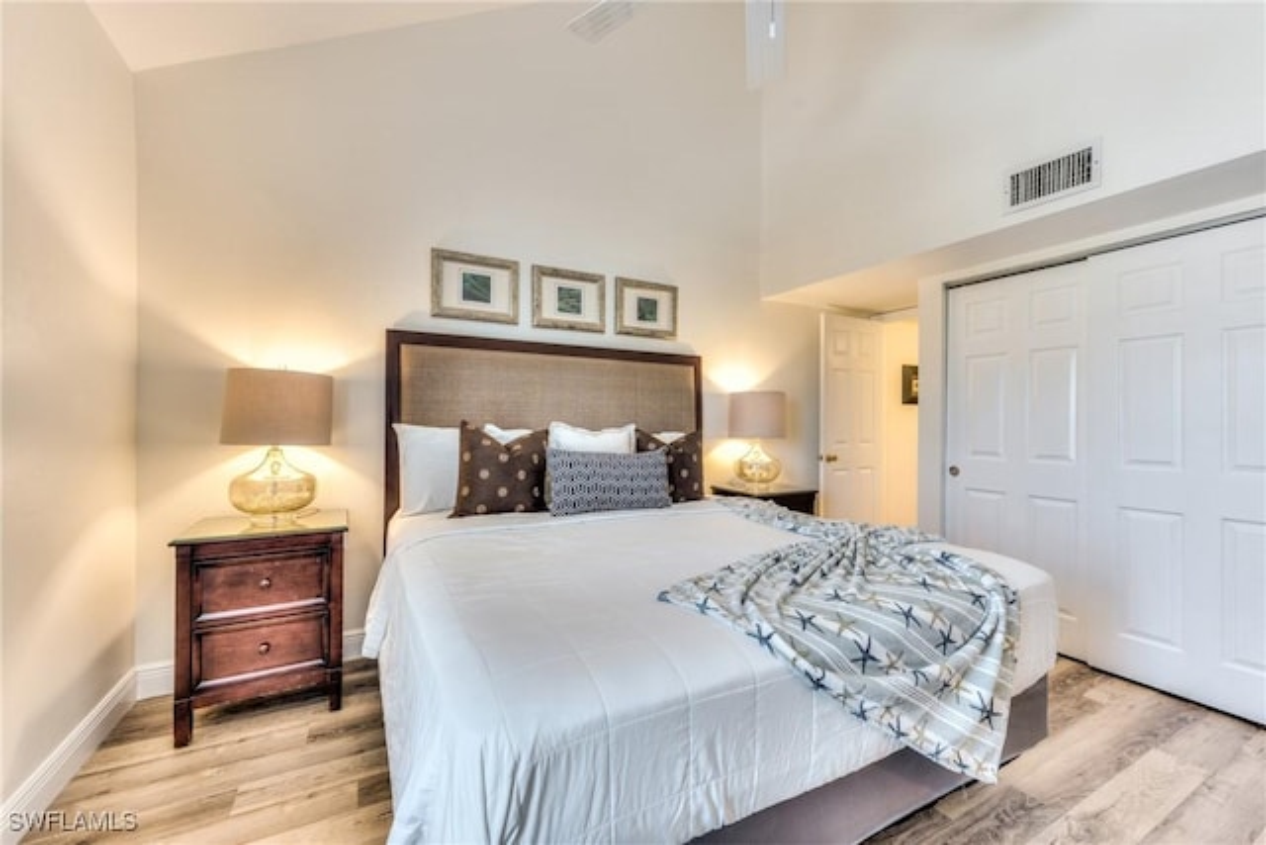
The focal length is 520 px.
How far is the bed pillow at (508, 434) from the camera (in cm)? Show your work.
Opposite edges: (482, 426), (531, 433)
Physical span ≈ 25.7 cm
Span in pixels = √((531 - 482)² + (433 - 426)²) = 49 px
Depth = focal length × physical span / span in pixels = 520 × 25.7 / 49 = 272.7 cm
